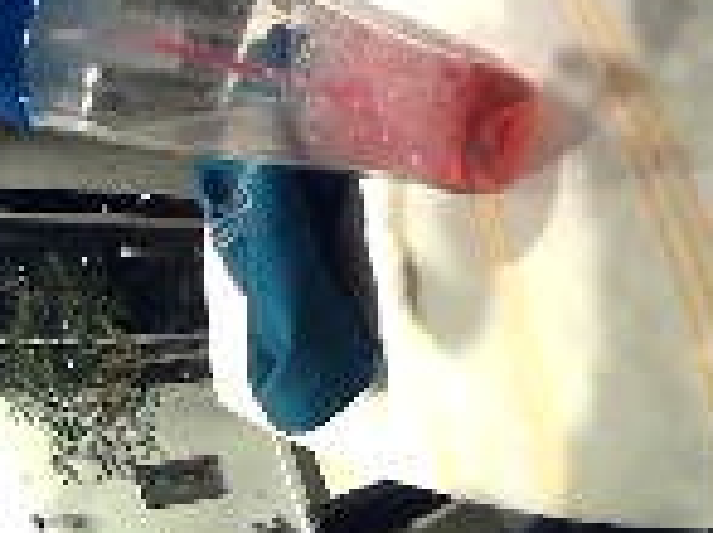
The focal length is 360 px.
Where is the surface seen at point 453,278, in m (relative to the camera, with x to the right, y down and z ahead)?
(0.041, 0.005, 0.153)

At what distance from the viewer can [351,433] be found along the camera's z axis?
26.2 centimetres

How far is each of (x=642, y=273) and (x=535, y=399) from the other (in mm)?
62

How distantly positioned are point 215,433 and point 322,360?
9.014 ft

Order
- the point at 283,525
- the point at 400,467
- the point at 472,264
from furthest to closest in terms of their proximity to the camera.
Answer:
1. the point at 283,525
2. the point at 400,467
3. the point at 472,264

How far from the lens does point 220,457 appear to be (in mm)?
2440

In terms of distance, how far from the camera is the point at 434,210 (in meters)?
0.164

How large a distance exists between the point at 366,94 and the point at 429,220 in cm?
9.9

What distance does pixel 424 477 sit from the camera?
18.5cm

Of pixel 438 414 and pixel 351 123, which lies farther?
pixel 438 414

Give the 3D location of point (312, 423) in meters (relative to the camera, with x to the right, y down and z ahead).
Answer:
(-0.027, 0.082, 0.194)

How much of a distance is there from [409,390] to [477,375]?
5.5cm

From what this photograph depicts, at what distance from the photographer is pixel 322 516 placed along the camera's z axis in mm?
333

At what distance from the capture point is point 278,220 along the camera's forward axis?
200 mm

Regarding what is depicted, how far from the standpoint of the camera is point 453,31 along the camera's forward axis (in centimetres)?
15.1

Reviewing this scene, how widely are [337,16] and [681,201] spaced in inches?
3.76

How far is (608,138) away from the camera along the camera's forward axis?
0.085m

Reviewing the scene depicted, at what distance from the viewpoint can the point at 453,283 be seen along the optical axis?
0.502ft

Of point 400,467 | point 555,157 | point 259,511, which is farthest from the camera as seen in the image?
point 259,511

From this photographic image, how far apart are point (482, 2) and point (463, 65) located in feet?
0.298

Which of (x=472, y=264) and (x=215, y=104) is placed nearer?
(x=215, y=104)

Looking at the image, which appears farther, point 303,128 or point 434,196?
point 434,196

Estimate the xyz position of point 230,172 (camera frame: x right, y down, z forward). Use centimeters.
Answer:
(-13.0, -8.9, 37.0)
